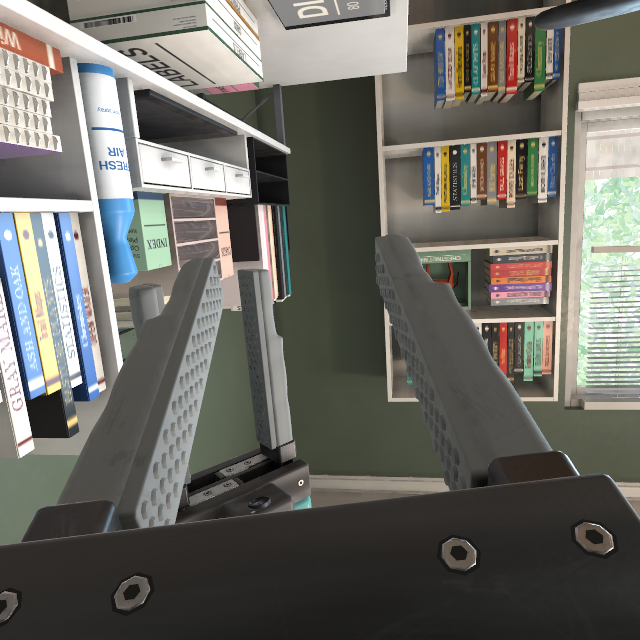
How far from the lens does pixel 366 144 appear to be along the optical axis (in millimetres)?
2043

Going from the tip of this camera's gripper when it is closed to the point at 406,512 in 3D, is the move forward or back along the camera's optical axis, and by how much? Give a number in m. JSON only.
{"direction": "back", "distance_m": 0.107}

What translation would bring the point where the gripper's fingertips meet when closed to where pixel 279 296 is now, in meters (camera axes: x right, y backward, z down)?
(-0.102, -1.160, -0.046)

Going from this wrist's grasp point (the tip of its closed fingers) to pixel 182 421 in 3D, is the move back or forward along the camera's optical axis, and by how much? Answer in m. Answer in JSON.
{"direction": "back", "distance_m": 0.062}

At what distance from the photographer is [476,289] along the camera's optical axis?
2.065m

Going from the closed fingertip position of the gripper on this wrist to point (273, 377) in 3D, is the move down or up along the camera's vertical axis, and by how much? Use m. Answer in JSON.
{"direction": "down", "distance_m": 0.048}

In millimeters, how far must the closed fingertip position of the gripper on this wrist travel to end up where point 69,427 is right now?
455

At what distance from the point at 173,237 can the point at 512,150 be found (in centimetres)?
137.0

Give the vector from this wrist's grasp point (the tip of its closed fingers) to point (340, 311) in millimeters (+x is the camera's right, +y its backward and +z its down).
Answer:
(100, -2044, -21)

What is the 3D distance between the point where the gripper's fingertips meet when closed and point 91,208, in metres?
0.461

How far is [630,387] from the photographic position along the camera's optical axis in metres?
2.075

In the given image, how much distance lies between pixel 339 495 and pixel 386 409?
47.0cm

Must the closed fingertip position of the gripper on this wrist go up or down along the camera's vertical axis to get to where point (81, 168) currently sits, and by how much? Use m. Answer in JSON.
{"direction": "up", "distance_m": 0.149}

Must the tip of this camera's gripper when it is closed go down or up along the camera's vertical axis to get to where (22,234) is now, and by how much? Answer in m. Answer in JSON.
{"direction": "up", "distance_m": 0.063}

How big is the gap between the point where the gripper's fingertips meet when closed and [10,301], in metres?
0.389

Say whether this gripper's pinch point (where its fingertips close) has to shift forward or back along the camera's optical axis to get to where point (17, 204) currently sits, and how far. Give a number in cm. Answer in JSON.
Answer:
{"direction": "forward", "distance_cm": 27.2}

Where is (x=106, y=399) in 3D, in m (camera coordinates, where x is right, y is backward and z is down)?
(-0.259, -0.596, 0.096)

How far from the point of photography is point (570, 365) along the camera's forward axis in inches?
83.93

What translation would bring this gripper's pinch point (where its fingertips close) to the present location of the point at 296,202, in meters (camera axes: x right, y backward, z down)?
(-0.095, -1.973, -0.494)

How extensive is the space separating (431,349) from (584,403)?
2.319 metres
